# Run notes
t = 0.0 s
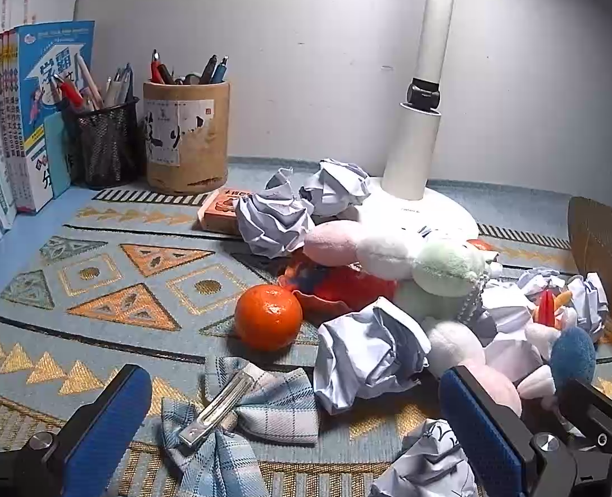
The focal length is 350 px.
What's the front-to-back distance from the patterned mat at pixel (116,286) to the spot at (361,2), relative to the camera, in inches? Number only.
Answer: 4.0
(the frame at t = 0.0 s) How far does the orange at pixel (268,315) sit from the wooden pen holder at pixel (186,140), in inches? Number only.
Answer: 8.8
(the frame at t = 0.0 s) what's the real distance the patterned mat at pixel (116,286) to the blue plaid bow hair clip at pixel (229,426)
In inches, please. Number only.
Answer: 5.6
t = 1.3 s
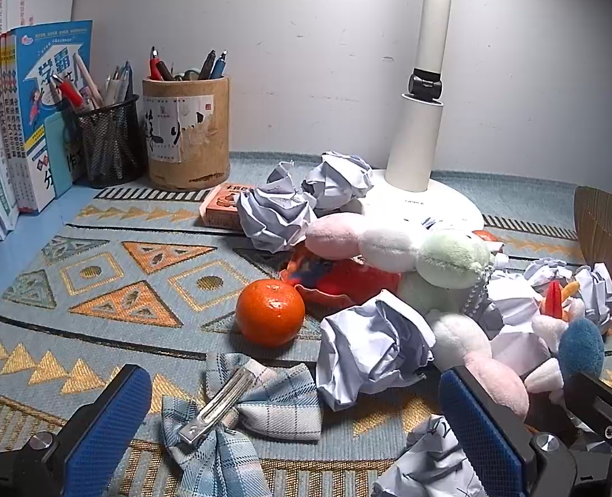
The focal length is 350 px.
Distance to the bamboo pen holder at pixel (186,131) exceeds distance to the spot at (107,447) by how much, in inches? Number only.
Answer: 9.7
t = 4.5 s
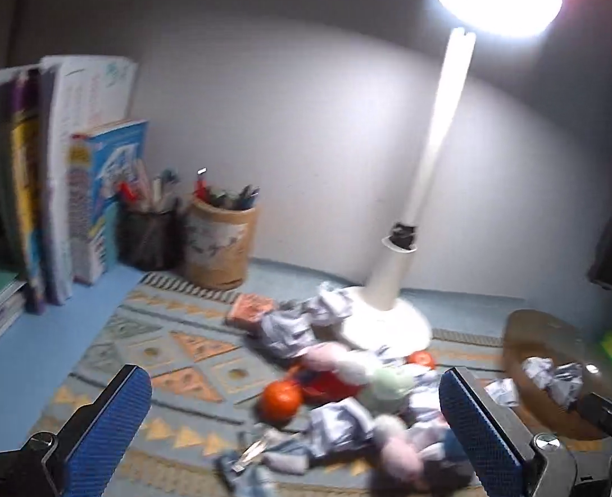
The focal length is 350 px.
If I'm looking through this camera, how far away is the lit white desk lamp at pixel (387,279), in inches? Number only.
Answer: 18.7
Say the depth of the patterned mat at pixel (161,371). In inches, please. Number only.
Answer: 12.6
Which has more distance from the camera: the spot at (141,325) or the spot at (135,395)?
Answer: spot at (141,325)
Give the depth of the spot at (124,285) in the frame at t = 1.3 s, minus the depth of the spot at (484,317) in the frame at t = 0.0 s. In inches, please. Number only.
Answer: 1.6
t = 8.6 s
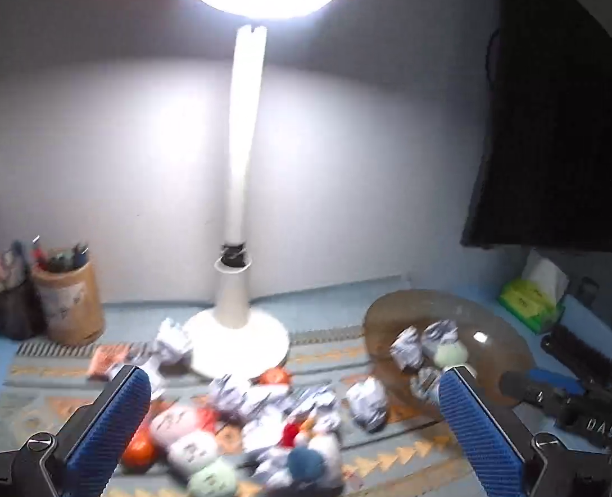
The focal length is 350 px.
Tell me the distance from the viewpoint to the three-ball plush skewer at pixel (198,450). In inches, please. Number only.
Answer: 10.9
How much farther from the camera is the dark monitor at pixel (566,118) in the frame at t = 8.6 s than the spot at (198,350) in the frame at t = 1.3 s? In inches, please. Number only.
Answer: 10.6
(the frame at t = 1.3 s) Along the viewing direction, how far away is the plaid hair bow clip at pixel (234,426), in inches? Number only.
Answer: 5.7
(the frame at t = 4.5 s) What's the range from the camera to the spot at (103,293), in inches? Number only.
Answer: 15.9
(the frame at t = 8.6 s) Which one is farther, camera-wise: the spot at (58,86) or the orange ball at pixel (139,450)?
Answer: spot at (58,86)
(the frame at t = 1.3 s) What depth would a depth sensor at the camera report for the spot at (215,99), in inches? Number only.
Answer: 12.4
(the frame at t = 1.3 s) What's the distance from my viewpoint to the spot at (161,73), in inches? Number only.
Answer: 11.9
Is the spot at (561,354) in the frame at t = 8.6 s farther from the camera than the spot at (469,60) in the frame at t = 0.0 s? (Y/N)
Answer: Y
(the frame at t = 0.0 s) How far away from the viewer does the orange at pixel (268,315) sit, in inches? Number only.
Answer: 7.1
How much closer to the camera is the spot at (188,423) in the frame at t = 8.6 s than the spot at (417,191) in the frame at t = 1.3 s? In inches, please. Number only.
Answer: 2.4
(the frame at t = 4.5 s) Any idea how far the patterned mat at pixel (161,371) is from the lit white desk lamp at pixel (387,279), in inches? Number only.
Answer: 12.5
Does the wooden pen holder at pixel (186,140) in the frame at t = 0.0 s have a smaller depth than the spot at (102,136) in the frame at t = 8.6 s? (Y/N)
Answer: Y
